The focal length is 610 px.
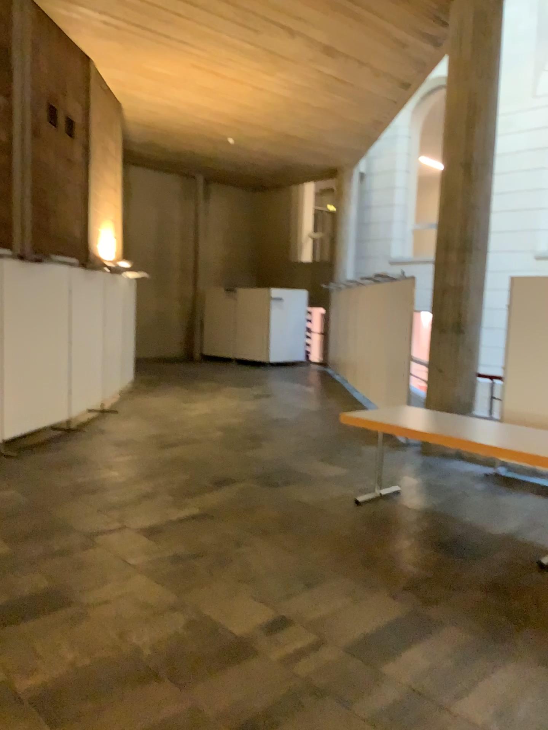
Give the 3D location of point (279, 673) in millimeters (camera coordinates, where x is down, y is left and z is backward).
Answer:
(1373, -30, -2639)

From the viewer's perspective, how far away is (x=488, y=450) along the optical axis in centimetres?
404

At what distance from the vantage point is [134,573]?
354cm

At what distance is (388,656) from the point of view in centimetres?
280

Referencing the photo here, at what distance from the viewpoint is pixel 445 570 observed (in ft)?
12.3

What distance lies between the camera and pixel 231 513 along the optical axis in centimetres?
454

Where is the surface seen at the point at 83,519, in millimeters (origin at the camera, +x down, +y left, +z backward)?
(1154, 1353, -4324)

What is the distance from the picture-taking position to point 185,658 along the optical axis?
8.90ft

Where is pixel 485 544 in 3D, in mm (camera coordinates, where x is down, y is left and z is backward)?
(1297, -1466, -4195)

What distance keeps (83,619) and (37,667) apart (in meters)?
0.42

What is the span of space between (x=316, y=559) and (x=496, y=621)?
1114 millimetres

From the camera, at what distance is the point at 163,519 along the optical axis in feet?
14.4

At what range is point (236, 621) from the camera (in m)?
3.04

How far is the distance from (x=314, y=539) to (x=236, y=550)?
56 centimetres

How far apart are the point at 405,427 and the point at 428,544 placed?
0.87 m

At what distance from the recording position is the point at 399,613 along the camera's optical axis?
320cm
